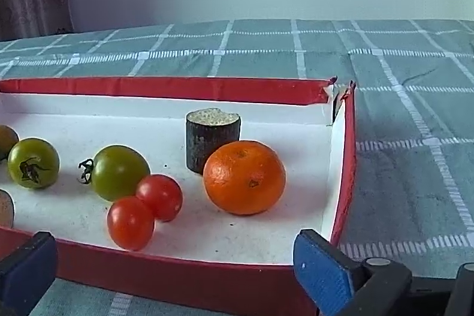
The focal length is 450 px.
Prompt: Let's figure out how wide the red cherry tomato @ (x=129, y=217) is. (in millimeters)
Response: 27 mm.

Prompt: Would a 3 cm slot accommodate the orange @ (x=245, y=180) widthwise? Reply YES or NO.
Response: NO.

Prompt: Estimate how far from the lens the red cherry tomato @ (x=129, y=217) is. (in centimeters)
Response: 22.5 cm.

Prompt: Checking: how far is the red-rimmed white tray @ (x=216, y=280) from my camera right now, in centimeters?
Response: 17.1 cm.

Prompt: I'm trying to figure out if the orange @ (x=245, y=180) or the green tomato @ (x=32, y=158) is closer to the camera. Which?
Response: The orange.

